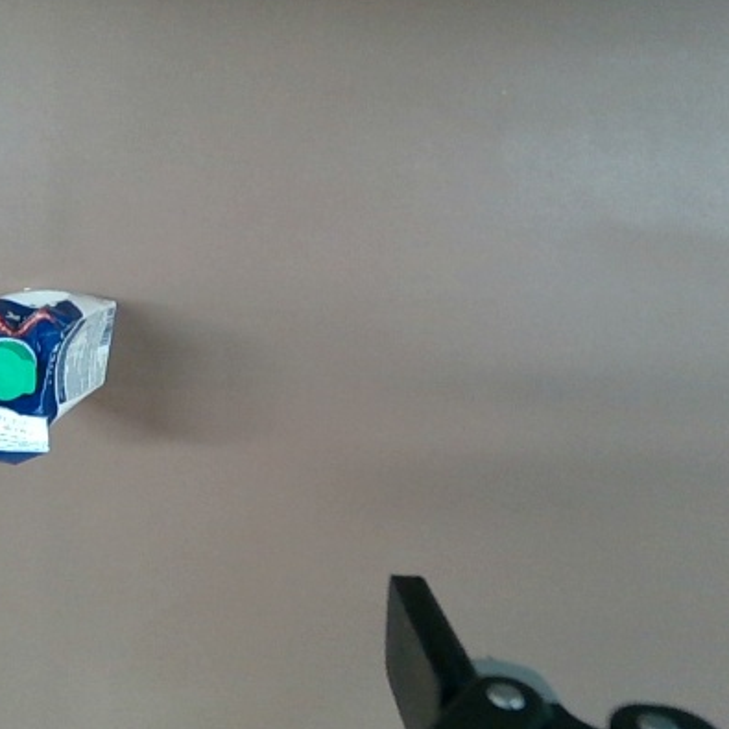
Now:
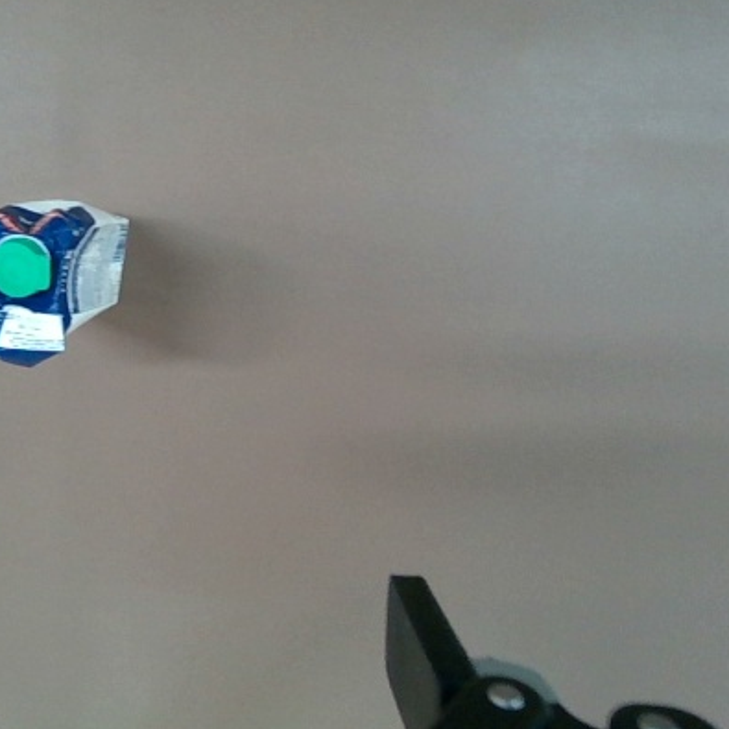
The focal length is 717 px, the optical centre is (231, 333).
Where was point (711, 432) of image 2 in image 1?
[691, 513]
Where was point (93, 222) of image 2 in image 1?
[80, 315]
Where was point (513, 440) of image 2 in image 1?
[496, 520]
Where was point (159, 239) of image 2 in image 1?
[147, 321]
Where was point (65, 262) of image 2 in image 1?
[51, 360]
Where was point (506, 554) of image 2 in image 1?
[491, 634]
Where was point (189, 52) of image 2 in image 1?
[177, 142]
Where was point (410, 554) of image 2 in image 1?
hidden
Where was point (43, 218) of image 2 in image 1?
[31, 316]
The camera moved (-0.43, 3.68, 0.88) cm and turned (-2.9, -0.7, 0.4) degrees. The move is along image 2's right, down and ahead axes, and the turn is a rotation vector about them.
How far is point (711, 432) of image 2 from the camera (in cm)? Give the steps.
Same point in image 1: (691, 513)
Lens distortion: small
Without the rotation = (691, 513) rotated by (2.9, 0.7, -0.4) degrees = (699, 473)
Disparity in y = 473 - 432 = 41 px
Pixels from centre = 473 - 333 = 140 px
Depth = (focal length * move down - pixels from centre * move ahead) / disparity = (717 * 3.68 - 140 * 0.88) / 41 = (2638.56 - 123.2) / 41 = 2515.36 / 41 = 61.4 cm
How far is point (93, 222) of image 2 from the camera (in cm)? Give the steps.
Same point in image 1: (80, 315)
Lens distortion: small
Without the rotation = (80, 315) rotated by (2.9, 0.7, -0.4) degrees = (89, 280)
Disparity in y = 280 - 222 = 58 px
Pixels from centre = 280 - 333 = -53 px
Depth = (focal length * move down - pixels from centre * move ahead) / disparity = (717 * 3.68 - (-53) * 0.88) / 58 = (2638.56 - (-46.64)) / 58 = 2685.2 / 58 = 46.3 cm
